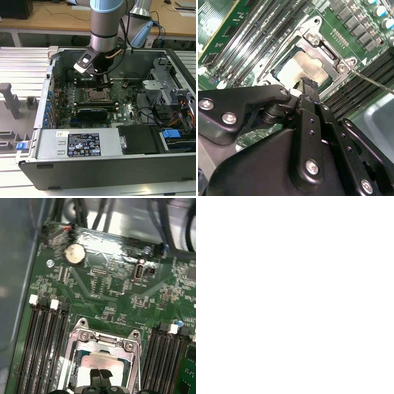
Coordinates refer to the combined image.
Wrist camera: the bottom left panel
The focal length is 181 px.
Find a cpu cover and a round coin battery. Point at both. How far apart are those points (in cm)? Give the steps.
Cpu cover: at (103, 338), depth ≈ 18.1 cm
Round coin battery: at (75, 254), depth ≈ 18.0 cm
Difference across the image ≈ 8.9 cm
Depth difference = 18.1 − 18.0 = 0.1 cm
Total distance = √(difference across the image² + depth difference²) = √(8.9² + 0.1²) = 8.9 cm
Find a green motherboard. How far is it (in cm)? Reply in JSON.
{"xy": [126, 288], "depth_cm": 18.6}
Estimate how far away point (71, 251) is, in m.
0.180
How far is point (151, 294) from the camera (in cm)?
18.6
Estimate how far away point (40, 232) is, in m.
0.180
